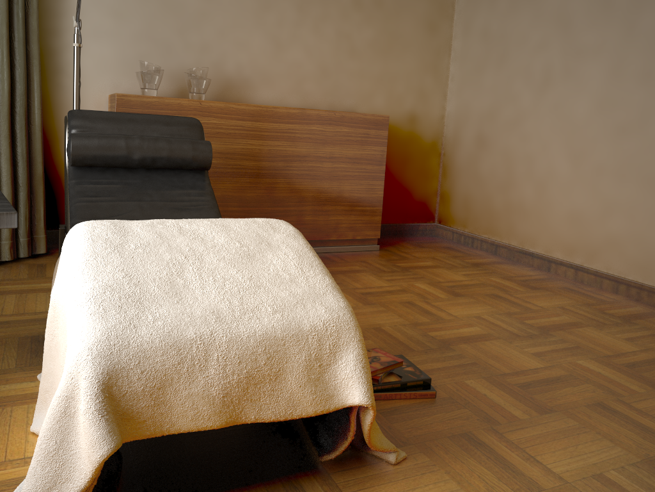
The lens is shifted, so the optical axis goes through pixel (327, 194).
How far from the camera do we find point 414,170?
4.34 metres

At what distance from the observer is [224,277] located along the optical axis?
1305mm

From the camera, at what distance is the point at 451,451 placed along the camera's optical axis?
4.69 ft

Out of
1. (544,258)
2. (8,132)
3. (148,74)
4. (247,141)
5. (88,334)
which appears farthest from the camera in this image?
(544,258)

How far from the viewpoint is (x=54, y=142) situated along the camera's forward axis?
10.6ft

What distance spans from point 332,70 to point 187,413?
3.13 meters

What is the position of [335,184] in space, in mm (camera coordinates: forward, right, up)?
(3565, 50, 65)

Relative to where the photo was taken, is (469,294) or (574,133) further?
(574,133)

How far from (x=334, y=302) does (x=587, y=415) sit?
3.00 feet

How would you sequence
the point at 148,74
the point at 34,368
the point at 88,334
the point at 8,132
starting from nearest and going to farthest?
the point at 88,334 → the point at 34,368 → the point at 8,132 → the point at 148,74

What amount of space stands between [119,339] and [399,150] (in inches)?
133

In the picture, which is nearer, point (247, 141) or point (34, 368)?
point (34, 368)

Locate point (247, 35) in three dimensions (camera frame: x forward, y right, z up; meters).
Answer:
(3.64, -0.52, 1.03)

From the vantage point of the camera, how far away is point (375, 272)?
3.19 metres

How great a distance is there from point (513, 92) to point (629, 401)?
94.8 inches

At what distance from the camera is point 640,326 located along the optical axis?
253 centimetres

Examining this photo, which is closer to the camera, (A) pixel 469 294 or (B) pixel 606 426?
(B) pixel 606 426

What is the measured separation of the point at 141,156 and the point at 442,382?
144 centimetres

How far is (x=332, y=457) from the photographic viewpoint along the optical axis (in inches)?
52.1

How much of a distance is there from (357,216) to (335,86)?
0.96 m

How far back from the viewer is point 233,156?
10.7 ft

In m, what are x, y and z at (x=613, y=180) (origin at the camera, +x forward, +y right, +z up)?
(3.10, 1.57, 0.08)

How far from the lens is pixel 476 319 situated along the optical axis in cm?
248
